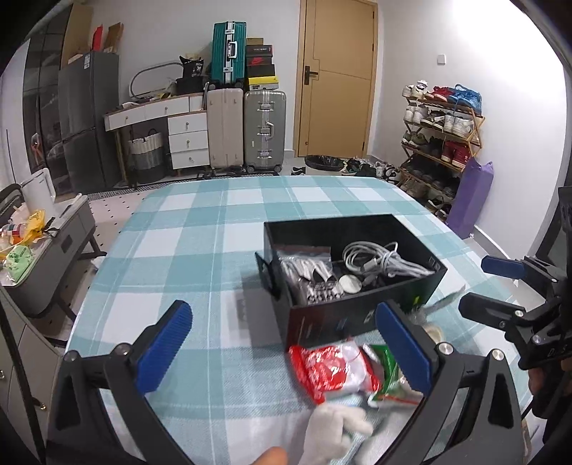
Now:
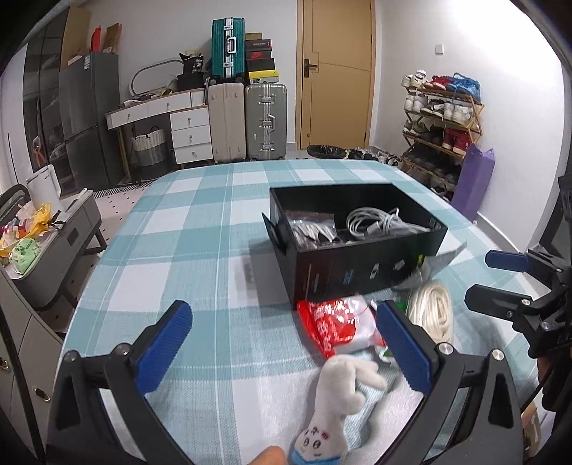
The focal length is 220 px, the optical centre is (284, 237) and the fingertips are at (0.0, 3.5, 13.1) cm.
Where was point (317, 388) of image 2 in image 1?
[306, 431]
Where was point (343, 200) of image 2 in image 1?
[340, 230]
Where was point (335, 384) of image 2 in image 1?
[323, 431]
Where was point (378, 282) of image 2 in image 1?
[372, 325]
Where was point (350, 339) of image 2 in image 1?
[340, 386]
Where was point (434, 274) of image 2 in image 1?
[429, 316]
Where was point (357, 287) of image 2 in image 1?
[350, 330]
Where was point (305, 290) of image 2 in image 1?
[297, 337]
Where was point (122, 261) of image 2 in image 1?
[113, 288]
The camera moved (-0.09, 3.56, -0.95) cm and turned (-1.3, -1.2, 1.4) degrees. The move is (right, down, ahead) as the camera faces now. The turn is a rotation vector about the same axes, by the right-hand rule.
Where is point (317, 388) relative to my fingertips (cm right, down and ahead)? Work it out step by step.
In image 1: (306, 431)
Lens distortion: too large to triangulate
Depth ≈ 12.8 cm
Right of the camera ≈ 2.3 cm
Down from the camera ≈ 10.6 cm
From the fingertips = (right, down, depth) − fingertips = (2.3, 10.6, 12.8) − (0.0, 3.5, 13.1) = (2.3, 7.1, -0.3) cm
Between the fingers? no
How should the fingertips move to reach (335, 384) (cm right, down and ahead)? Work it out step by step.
In image 1: (323, 431)
Lens distortion: too large to triangulate
Depth ≈ 11.8 cm
Right of the camera ≈ 3.3 cm
Down from the camera ≈ 9.6 cm
From the fingertips = (right, down, depth) − fingertips = (3.3, 9.6, 11.8) − (0.0, 3.5, 13.1) = (3.3, 6.1, -1.3) cm
Between the fingers? no
